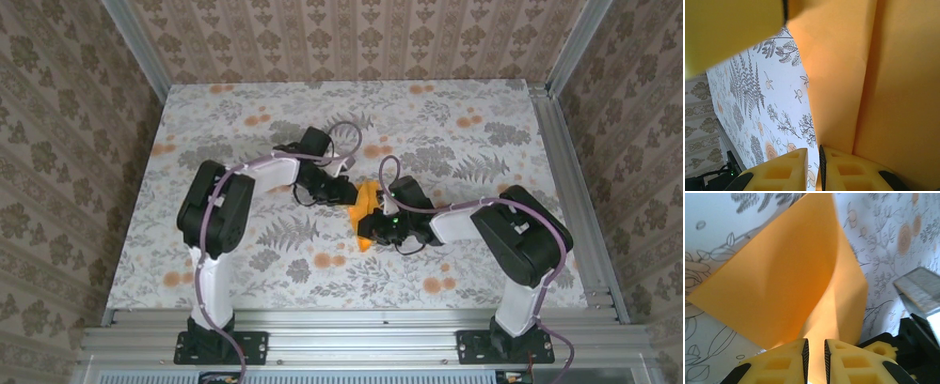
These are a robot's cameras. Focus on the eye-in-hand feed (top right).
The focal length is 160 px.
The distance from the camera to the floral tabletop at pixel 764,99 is 16 cm.
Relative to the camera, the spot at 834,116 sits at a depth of 8 cm.
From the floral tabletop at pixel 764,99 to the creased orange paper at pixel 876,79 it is 13 cm.
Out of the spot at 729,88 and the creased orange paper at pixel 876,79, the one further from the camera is the spot at 729,88.
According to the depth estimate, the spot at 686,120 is 55 cm from the camera.
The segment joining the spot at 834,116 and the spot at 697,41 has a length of 6 cm.
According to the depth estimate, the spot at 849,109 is 7 cm from the camera.
